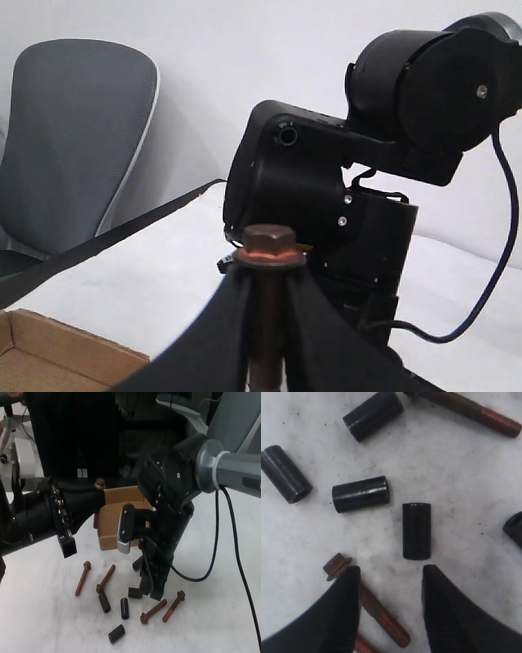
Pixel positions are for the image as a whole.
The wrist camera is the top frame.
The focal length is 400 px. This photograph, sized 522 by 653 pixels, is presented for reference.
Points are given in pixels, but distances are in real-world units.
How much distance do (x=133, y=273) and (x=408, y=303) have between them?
1.209 feet

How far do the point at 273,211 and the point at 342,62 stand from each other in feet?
1.87

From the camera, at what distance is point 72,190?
33.67 inches

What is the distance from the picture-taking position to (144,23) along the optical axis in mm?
843

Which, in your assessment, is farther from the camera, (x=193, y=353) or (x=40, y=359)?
(x=40, y=359)

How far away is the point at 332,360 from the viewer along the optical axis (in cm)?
7.1

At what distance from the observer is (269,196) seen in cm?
19.5

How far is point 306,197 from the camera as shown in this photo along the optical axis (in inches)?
7.82

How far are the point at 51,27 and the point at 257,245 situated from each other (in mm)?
1036

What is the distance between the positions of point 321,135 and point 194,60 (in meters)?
0.69

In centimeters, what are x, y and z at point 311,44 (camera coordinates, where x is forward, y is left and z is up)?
(71.9, -8.8, 23.8)

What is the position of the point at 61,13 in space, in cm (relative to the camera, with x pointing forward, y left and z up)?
(91.9, 45.2, 37.3)

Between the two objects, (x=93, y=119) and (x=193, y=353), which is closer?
(x=193, y=353)

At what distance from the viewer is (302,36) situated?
28.39 inches

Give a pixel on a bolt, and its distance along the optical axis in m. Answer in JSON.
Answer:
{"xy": [269, 245], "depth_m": 0.105}

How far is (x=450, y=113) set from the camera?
0.20 metres

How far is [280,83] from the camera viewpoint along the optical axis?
0.77 meters

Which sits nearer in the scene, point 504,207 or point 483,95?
point 483,95
